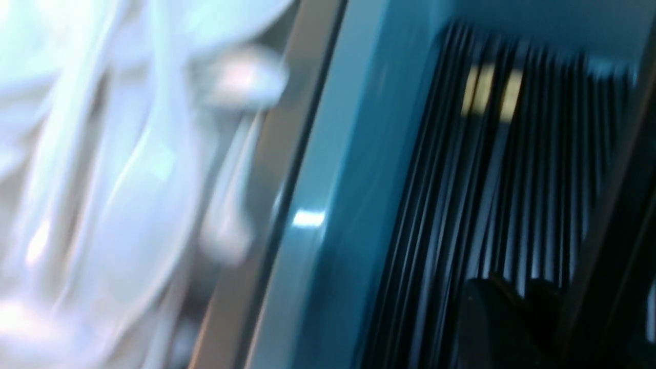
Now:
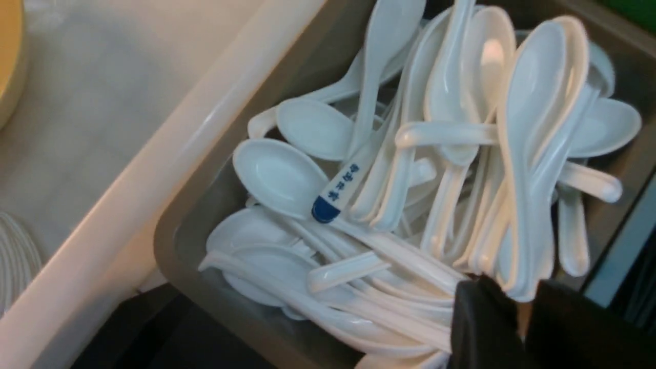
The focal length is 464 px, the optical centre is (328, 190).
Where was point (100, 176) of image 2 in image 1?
out of view
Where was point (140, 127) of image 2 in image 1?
out of view
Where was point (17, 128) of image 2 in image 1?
out of view
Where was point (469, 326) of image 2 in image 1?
on the gripper
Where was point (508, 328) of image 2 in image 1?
on the gripper
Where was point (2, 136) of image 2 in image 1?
out of view
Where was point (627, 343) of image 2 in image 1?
on the gripper
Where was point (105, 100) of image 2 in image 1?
out of view
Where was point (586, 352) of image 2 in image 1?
on the gripper
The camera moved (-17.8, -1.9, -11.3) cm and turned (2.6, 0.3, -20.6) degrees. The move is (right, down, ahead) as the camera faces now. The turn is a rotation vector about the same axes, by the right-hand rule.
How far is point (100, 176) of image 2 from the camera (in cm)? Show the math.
Match in image 1: out of view, so can't triangulate
Depth by eye ≈ 28.1 cm
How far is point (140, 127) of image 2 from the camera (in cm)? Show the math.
Match in image 1: out of view, so can't triangulate
Depth by eye ≈ 28.7 cm
